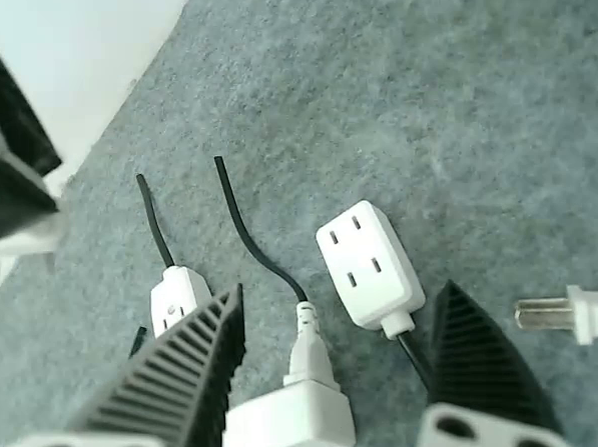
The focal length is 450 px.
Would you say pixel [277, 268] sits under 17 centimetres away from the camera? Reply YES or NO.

NO

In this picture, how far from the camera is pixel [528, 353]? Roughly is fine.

approx. 15 centimetres

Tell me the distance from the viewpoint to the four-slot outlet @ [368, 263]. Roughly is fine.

approx. 18 centimetres

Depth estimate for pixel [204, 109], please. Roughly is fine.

approx. 35 centimetres

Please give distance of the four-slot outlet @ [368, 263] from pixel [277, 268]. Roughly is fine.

approx. 6 centimetres

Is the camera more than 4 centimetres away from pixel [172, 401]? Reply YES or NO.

YES

